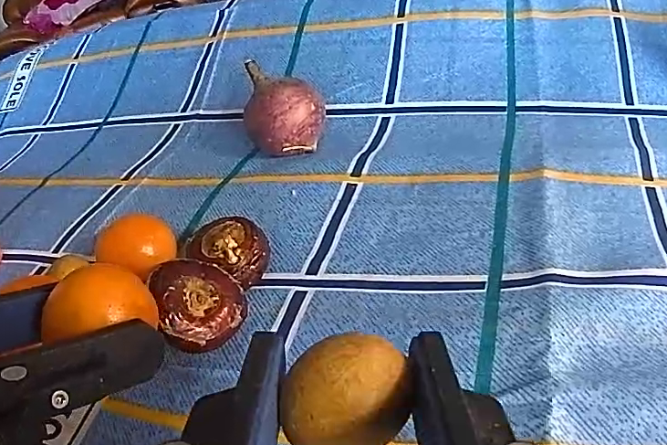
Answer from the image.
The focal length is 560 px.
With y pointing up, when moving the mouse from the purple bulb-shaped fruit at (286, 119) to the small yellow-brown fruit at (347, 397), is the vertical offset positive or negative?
negative
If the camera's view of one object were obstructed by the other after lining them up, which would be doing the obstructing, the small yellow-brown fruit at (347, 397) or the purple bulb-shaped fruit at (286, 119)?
the small yellow-brown fruit
